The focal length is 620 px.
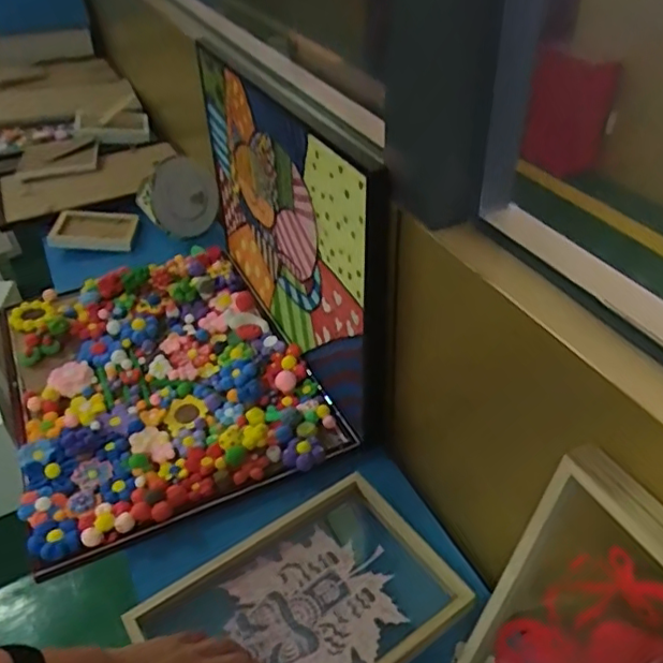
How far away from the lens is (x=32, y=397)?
2.846 ft

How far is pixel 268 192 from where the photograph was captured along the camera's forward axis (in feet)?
2.956

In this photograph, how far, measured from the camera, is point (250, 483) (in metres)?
0.770

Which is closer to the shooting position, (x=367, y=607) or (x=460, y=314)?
(x=367, y=607)

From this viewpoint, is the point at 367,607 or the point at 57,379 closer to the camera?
the point at 367,607

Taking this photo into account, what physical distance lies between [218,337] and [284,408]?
205 mm

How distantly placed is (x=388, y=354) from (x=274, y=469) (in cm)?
20.6

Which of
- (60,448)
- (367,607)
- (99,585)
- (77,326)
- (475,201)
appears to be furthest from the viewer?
(99,585)

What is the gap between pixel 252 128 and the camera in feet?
2.902

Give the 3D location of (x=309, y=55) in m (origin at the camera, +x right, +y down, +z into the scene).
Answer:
(-0.036, -0.450, 1.017)

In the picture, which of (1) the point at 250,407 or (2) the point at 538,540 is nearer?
(2) the point at 538,540

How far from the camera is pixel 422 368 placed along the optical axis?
2.457 feet

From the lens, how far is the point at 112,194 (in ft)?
4.701

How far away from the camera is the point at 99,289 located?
1.086m

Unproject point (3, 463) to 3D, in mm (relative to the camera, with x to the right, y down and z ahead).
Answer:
(-859, 347, 1638)

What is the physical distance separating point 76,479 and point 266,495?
238mm

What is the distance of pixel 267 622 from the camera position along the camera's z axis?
0.633 m

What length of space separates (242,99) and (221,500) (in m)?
0.550

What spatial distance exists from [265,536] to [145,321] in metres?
0.462

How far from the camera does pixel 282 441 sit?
802 millimetres

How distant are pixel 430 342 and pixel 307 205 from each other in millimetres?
228

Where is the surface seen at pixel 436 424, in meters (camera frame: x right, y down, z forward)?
(0.132, 0.117, 0.788)

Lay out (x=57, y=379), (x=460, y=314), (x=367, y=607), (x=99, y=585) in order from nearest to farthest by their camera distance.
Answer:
(x=367, y=607) → (x=460, y=314) → (x=57, y=379) → (x=99, y=585)
